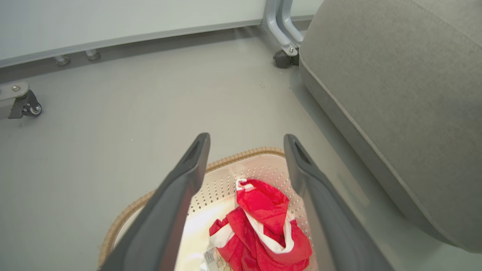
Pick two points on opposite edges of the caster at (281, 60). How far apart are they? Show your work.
True size ~ 6.5 cm
Edges: (274, 54), (289, 66)
Apparent size = sqrt((289 - 274)**2 + (66 - 54)**2) = 19 px
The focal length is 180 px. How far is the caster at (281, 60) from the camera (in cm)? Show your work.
Distance = focal length * true size / apparent size = 180 * 6.5 / 19 = 61.6 cm
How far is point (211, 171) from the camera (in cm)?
28.0
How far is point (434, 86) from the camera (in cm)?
25.6
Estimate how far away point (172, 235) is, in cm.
6.0
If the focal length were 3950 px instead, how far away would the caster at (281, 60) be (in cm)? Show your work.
Distance = focal length * true size / apparent size = 3950 * 6.5 / 19 = 1351.3 cm
